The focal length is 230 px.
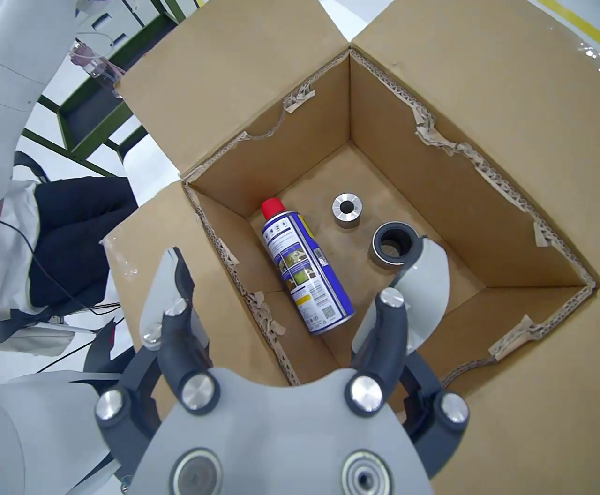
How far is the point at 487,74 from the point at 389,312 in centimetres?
22.5

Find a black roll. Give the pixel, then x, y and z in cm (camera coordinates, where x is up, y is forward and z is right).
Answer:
(393, 243), at (-1.0, 29.0, 13.5)

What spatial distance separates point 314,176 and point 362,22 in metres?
0.364

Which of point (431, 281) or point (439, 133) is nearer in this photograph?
point (431, 281)

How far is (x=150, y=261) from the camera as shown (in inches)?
8.84

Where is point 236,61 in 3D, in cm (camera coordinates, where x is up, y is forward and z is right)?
(17.9, 22.2, -5.6)

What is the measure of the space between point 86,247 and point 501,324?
0.844 m

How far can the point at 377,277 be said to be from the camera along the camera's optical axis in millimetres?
314

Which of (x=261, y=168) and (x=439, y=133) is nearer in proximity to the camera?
(x=439, y=133)

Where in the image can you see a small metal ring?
(348, 212)

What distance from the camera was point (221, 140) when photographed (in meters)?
0.238

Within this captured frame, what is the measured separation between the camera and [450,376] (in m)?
0.168

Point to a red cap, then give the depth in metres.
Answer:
[273, 208], 0.322 metres

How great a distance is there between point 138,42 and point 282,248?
1144mm

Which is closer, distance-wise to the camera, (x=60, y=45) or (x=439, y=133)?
(x=439, y=133)

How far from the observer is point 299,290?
0.277 meters

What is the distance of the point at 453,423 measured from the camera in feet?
0.197

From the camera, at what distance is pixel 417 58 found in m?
0.191

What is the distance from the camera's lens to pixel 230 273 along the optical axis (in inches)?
8.25

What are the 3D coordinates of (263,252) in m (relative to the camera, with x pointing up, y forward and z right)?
(-0.023, 0.333, -0.042)
